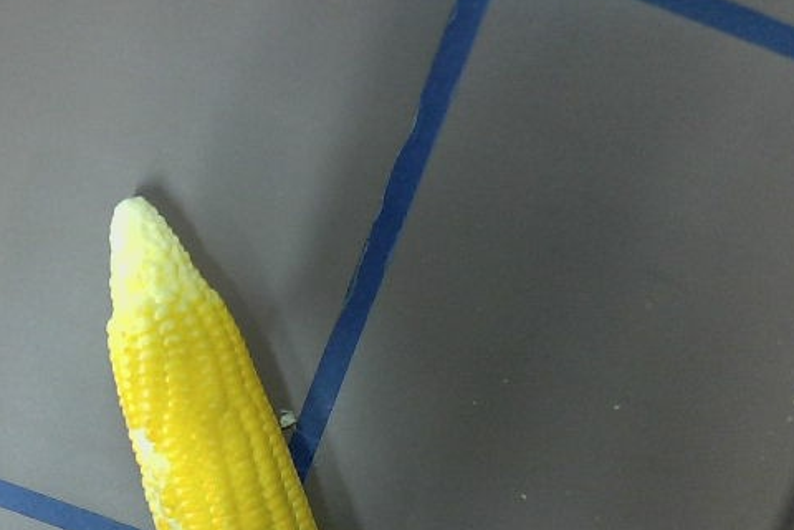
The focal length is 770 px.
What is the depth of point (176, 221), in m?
0.274
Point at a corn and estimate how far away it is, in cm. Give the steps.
Position in the image: (229, 484)
Opposite edges: (143, 489), (285, 442)
Size in the image = √((285 - 143)² + (489 - 442)²) = 150 px
Real size ≈ 4.8 cm
Distance = focal length · real size / size in the image = 770 · 4.8 / 150 = 24.6 cm
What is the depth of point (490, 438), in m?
0.288
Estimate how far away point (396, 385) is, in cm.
28.4
